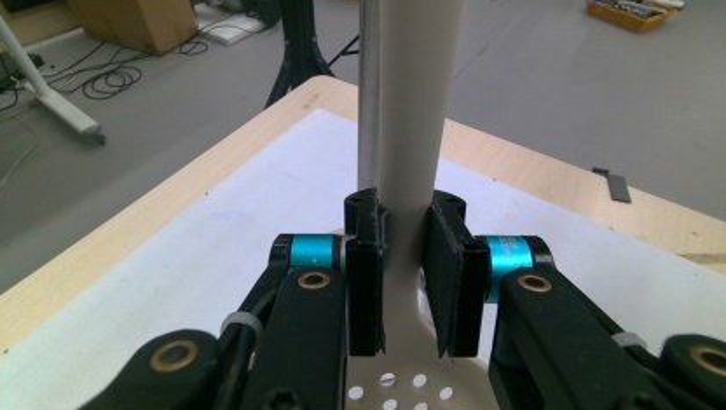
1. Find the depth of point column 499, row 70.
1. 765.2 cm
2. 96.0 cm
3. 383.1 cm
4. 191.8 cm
4.
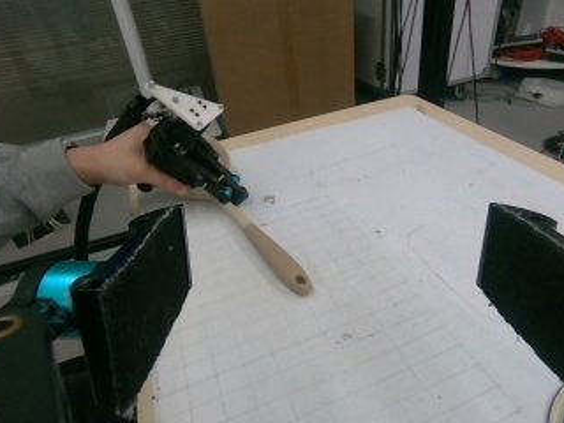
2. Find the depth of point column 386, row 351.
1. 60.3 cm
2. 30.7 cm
2.
